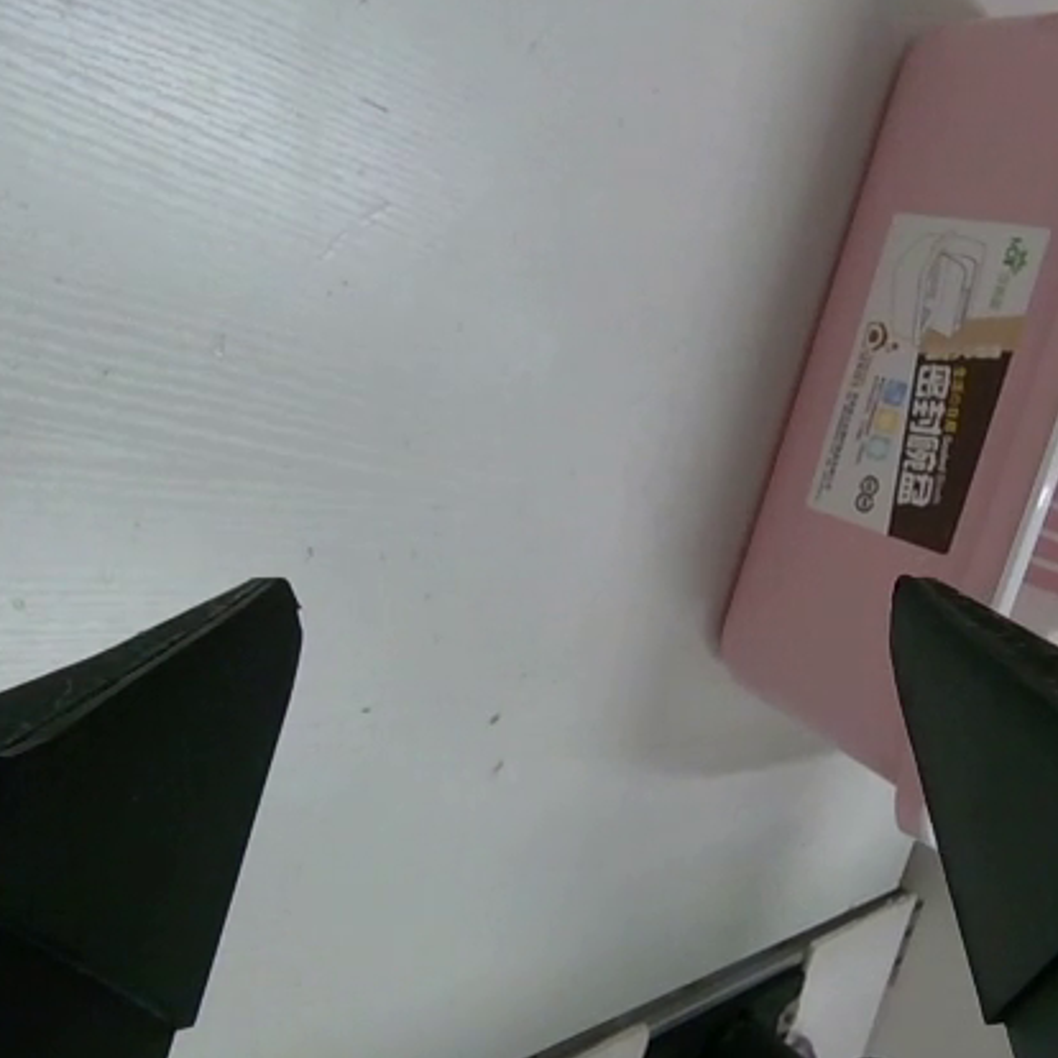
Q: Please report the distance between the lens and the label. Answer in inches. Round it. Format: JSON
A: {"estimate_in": 18}
